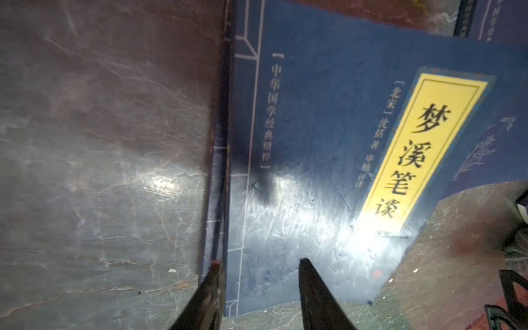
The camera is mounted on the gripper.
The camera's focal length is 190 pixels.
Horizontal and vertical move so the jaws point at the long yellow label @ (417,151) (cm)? 8.7 cm right / 4.7 cm up
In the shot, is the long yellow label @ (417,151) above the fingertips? yes
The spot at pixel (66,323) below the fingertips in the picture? yes
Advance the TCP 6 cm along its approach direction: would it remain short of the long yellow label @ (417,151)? no
